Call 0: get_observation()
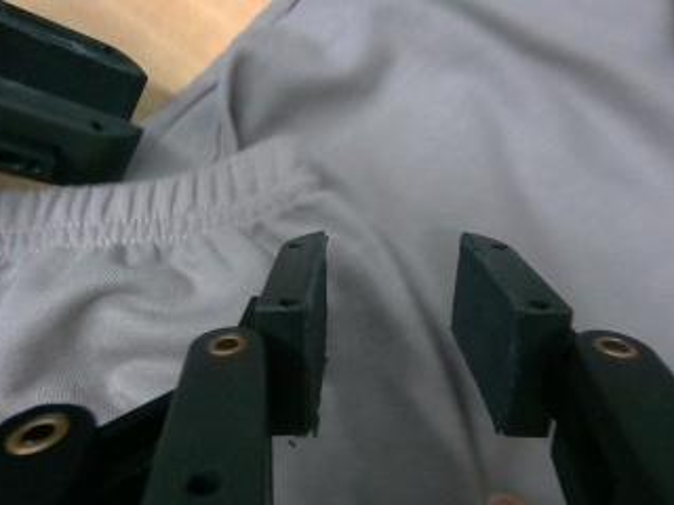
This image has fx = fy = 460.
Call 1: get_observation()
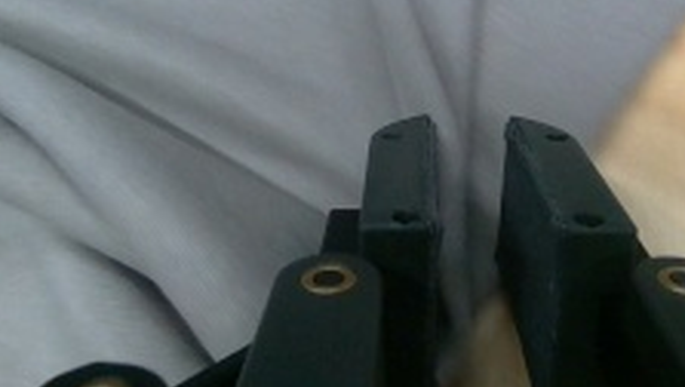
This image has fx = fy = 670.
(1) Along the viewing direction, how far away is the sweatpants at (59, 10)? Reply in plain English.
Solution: The camera is 14.0 cm from the sweatpants at (59, 10).
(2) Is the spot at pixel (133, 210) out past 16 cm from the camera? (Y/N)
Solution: N
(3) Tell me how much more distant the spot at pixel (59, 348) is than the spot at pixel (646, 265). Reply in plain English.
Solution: The spot at pixel (59, 348) sits 3.2 cm further back.
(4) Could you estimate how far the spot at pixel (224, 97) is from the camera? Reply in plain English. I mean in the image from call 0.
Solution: Close to 16.5 cm.
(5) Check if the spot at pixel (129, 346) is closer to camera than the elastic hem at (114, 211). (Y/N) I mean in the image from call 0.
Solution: Y
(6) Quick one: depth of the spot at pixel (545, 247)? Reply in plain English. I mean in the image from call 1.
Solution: The camera is 7.4 cm from the spot at pixel (545, 247).
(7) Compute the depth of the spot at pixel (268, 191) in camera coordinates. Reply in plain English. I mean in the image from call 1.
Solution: 11.2 cm from the camera.
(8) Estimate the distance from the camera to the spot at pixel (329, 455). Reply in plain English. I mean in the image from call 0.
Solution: Around 9.5 cm.
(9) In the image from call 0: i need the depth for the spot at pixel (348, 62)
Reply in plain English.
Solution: About 16.7 cm.
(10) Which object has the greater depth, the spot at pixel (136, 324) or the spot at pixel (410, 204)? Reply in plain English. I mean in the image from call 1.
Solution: The spot at pixel (136, 324) is more distant.
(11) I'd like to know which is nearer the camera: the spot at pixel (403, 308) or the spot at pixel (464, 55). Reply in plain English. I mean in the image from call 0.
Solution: The spot at pixel (403, 308) sits closer.
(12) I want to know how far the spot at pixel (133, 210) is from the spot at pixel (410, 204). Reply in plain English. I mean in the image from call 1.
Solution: That's roughly 4.8 cm.
